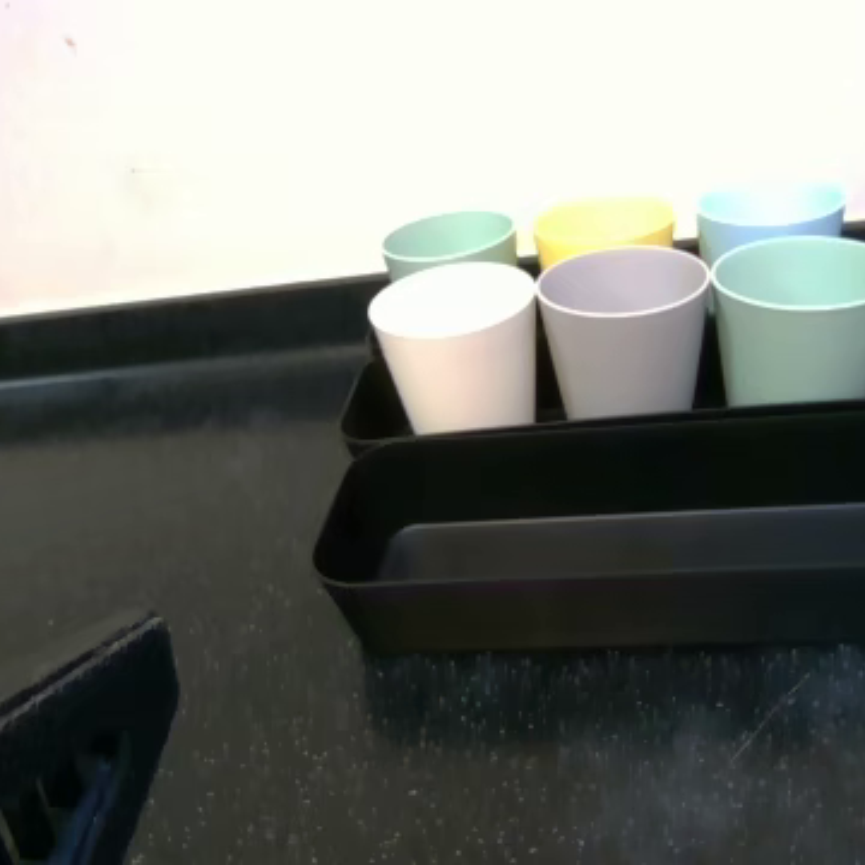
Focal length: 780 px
Operator: Does hugging the left side of the frame give less or more clearance from the black plastic tray at (858, 527) than hugging the right side?
Robot: more
Operator: If the arm reached for the image centre instead of the black plastic tray at (858, 527), which way would it need to shift to reach the black plastic tray at (858, 527), left or right?
Robot: right
